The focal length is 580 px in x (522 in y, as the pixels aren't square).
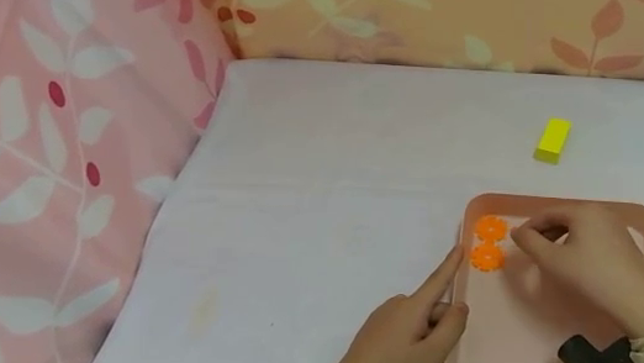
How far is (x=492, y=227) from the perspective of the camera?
56.9 cm

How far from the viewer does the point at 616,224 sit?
422mm

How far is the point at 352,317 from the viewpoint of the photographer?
0.564m

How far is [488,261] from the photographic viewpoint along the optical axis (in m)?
0.547

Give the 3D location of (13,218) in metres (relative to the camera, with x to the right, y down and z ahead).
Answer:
(-0.211, 0.027, 0.466)

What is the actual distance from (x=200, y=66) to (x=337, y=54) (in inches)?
6.90

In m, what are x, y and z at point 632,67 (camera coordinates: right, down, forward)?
(0.359, -0.148, 0.611)

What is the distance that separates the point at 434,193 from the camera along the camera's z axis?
0.602 meters

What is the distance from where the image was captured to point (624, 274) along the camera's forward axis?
39.9cm

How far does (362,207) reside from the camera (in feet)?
2.012

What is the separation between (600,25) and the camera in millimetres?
575

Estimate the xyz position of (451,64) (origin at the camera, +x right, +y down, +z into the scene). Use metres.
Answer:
(0.159, -0.161, 0.695)

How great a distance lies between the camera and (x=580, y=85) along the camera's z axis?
2.115ft

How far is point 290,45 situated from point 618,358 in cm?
55.4
